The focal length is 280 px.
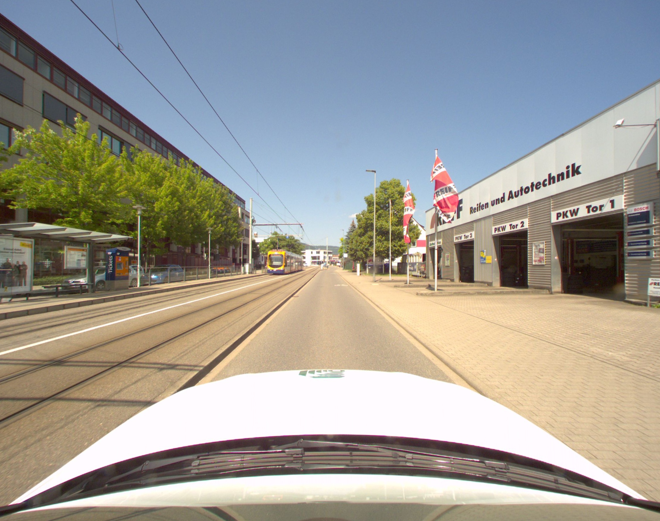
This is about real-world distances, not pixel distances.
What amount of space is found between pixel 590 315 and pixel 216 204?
35484 mm

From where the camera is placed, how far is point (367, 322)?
285 inches

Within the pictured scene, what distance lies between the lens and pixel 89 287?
463 inches

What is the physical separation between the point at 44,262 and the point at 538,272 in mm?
20587

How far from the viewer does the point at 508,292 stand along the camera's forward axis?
42.8 feet

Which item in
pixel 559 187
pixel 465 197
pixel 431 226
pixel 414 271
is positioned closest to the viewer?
pixel 559 187

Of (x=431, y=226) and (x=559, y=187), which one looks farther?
(x=431, y=226)

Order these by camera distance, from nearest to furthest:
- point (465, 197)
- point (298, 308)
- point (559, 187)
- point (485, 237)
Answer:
1. point (298, 308)
2. point (559, 187)
3. point (485, 237)
4. point (465, 197)

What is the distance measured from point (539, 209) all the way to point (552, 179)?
55.5 inches

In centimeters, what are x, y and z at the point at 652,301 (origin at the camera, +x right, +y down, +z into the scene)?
(942, 120, 869)

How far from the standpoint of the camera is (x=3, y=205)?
19224 mm

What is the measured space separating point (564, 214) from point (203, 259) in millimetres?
44949

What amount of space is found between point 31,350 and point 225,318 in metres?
3.47

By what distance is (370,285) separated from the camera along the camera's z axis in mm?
19310

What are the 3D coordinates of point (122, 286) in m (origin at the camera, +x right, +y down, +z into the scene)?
(-9.81, 1.22, 12.86)

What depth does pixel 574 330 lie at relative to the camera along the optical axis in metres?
6.08

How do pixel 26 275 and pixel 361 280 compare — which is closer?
pixel 26 275

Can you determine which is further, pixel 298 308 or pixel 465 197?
pixel 465 197

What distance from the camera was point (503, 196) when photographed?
16308mm

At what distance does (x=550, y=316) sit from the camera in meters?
7.42

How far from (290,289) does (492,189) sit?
13.4 m

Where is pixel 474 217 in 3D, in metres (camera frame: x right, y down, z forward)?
(9.64, -2.82, 19.50)

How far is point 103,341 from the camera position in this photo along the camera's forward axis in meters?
4.88
